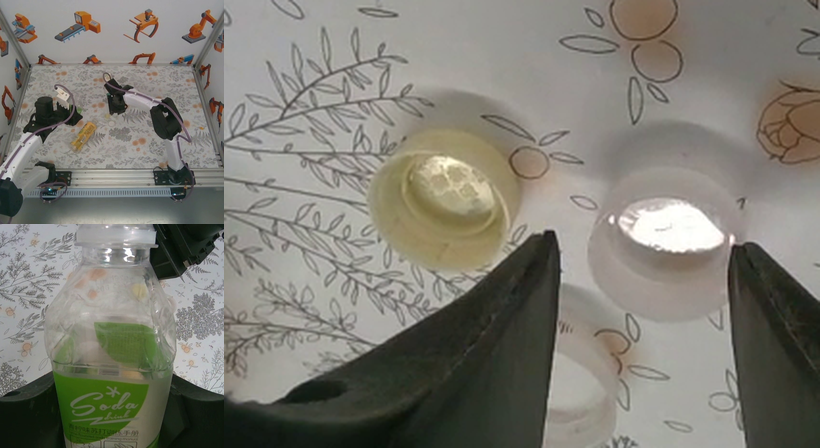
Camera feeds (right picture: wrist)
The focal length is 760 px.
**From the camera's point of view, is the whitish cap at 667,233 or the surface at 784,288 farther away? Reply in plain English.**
Of the surface at 784,288 and the whitish cap at 667,233, the more distant from the viewpoint is the whitish cap at 667,233.

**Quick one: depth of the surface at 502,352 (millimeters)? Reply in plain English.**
Seen from the camera, the surface at 502,352 lies at a depth of 96 mm.

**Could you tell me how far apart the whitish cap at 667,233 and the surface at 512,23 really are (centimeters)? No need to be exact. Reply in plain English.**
Between the whitish cap at 667,233 and the surface at 512,23, the distance is 6 cm.

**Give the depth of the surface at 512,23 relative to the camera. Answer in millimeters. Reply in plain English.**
Relative to the camera, the surface at 512,23 sits at a depth of 145 mm.

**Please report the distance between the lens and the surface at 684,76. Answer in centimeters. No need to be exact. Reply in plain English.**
The distance from the camera to the surface at 684,76 is 14 cm.

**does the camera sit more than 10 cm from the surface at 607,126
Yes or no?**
yes

